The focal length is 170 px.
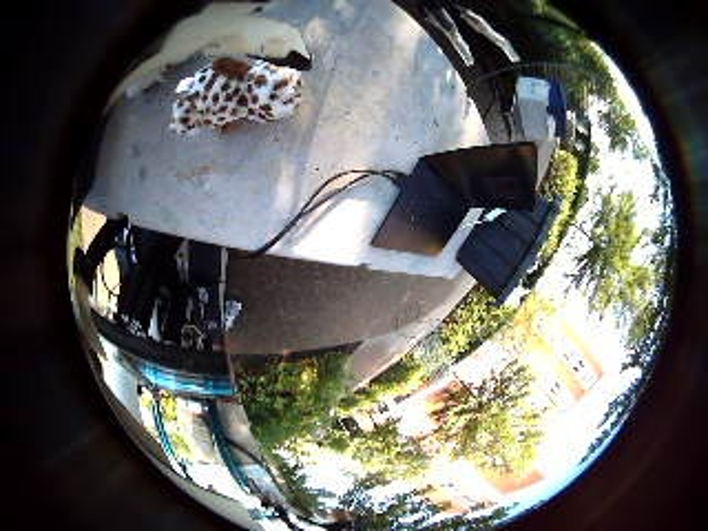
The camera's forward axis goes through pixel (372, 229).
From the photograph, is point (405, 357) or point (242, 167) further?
point (405, 357)

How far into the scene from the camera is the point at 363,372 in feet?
10.992

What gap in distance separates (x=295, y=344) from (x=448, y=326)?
12.890 ft

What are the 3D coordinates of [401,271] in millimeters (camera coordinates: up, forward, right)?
(-92, 602, 115)

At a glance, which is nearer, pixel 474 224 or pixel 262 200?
pixel 262 200

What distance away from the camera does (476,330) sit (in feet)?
11.231

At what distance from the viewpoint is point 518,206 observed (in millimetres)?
398

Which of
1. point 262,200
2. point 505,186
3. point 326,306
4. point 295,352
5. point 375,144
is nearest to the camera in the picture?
point 262,200

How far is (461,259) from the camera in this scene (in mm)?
719

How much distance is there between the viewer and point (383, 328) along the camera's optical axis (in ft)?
7.068

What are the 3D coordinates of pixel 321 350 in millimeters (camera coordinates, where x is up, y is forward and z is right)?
(-1242, 1741, -573)

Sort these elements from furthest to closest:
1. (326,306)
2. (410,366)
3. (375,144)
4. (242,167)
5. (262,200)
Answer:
(410,366)
(326,306)
(375,144)
(262,200)
(242,167)

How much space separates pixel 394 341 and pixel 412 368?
2.135 meters

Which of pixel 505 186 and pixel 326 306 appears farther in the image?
pixel 326 306

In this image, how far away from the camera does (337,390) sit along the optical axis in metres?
1.488

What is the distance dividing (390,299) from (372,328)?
53.7cm

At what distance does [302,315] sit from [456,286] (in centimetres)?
267.5

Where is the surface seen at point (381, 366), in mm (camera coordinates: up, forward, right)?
(-3058, 3678, 293)

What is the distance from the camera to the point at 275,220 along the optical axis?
0.278 m

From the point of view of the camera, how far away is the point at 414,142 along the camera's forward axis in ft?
1.051

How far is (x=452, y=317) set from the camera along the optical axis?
12.846 feet

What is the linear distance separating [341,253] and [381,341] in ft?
8.482

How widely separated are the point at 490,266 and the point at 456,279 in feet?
7.389
